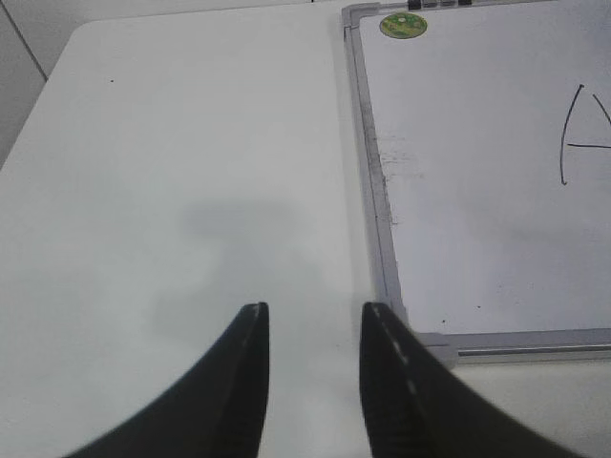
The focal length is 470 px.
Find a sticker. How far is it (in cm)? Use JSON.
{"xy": [402, 26], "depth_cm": 55.8}
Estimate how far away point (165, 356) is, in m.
0.33
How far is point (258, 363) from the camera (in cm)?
9.8
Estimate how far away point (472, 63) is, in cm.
50.4
